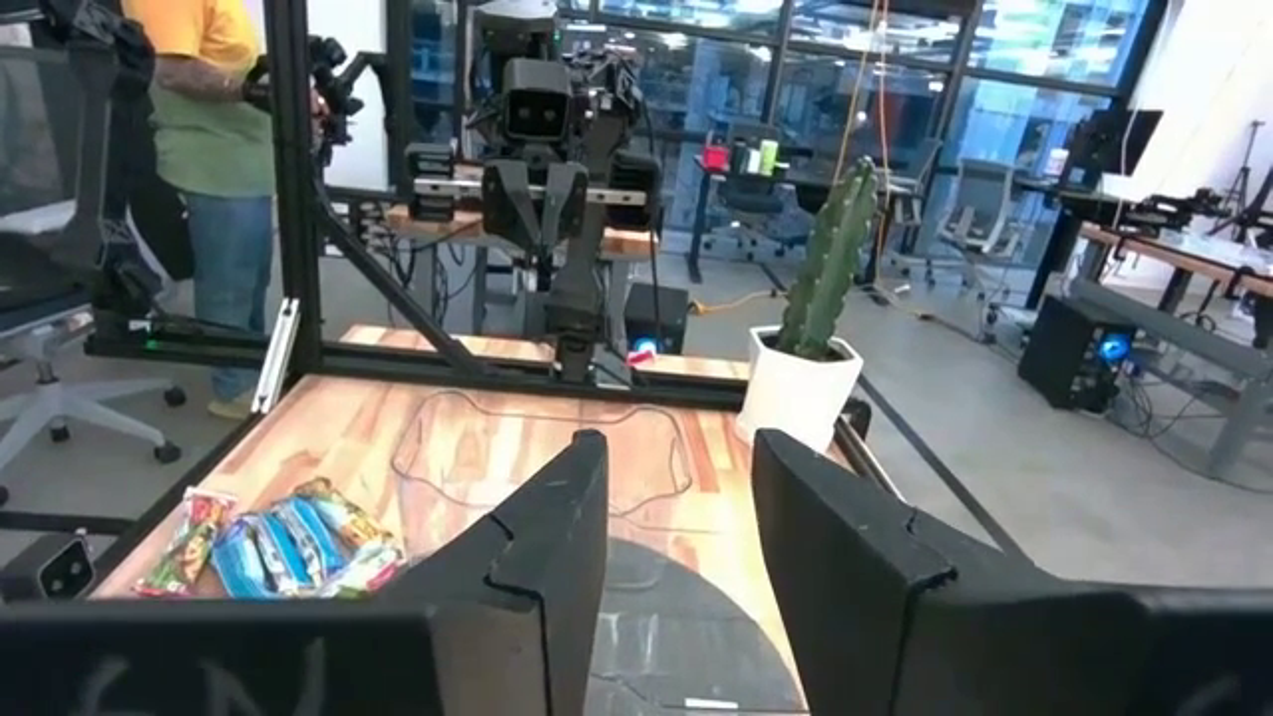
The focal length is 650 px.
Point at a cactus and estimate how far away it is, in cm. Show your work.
Location: (842, 225)
Opposite edges: (796, 355), (865, 160)
Size in the image = √((865 - 796)² + (355 - 160)²) = 207 px
True size ≈ 23.8 cm
Distance = focal length × true size / size in the image = 650 × 23.8 / 207 = 74.7 cm
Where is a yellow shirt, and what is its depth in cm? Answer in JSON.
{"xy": [213, 136], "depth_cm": 178.3}
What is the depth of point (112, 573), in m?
0.52
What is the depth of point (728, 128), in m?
4.47
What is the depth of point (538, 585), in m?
0.06
